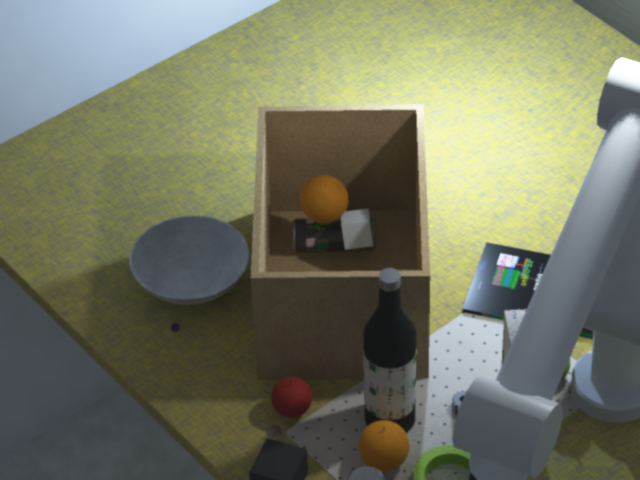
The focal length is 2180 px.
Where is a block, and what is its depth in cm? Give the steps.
Pixel: (356, 229)
Edge pixels: (354, 210), (359, 247)
Span in pixels = sqrt((359 - 354)^2 + (247 - 210)^2) = 37 px
Real span: about 5.9 cm
Distance from the camera = focal length * real span / span in pixels = 2180 * 5.9 / 37 = 347.6 cm
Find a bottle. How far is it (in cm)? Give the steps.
Pixel: (390, 358)
Edge pixels: (363, 350), (415, 350)
Span in pixels = 415 - 363 = 52 px
Real span: about 7.4 cm
Distance from the camera = focal length * real span / span in pixels = 2180 * 7.4 / 52 = 310.2 cm
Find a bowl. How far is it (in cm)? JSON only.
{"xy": [189, 259], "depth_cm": 350.5}
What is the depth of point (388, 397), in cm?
316.8
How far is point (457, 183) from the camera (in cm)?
362.5
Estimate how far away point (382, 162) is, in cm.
350.2
